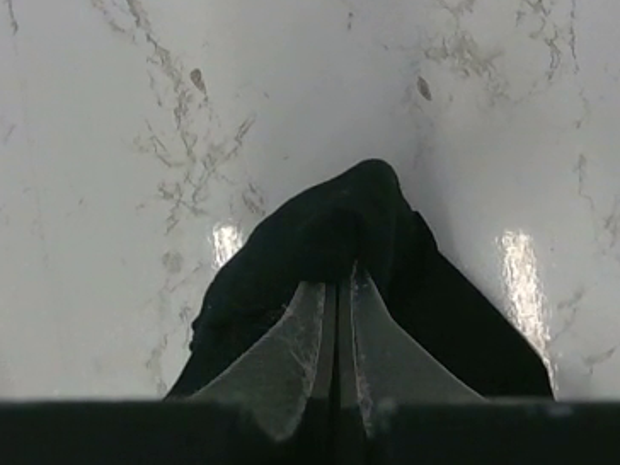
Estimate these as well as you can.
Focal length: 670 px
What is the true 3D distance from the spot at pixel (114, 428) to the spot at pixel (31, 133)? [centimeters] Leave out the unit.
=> 41.0
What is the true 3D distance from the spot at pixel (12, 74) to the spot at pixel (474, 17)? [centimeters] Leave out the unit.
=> 27.5
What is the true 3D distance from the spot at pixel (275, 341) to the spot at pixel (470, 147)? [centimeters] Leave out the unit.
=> 27.5
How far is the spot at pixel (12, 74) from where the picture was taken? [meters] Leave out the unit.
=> 0.406
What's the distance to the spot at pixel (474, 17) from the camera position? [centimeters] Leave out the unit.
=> 34.4
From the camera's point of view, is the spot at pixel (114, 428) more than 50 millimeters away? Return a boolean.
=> False
